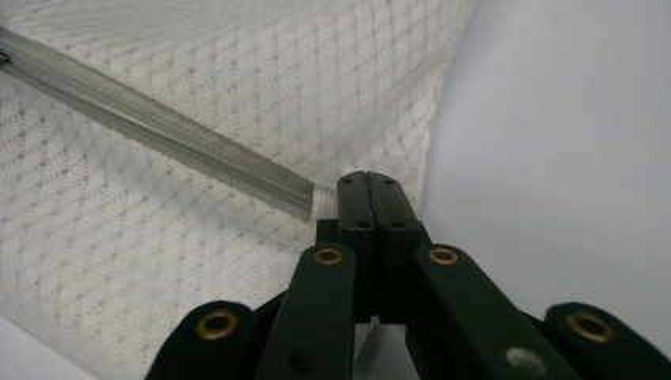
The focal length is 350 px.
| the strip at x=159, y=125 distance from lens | 10.7 cm |
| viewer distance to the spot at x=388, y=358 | 9.4 cm |
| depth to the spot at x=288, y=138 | 10.7 cm |
